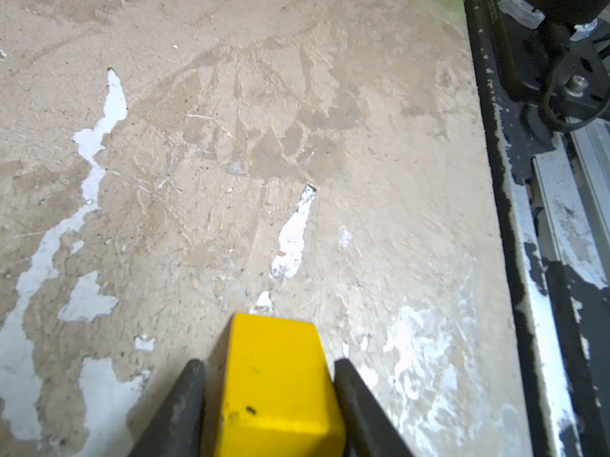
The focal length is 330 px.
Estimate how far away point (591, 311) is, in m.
0.138
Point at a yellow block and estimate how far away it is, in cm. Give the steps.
Location: (281, 429)
Edges: (222, 401), (341, 417)
Apparent size = sqrt((341 - 222)**2 + (417 - 401)**2) = 120 px
Physical size ~ 2.9 cm
Distance from the camera = focal length * physical size / apparent size = 330 * 2.9 / 120 = 8.0 cm
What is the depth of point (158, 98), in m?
0.161
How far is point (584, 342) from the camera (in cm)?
13.0
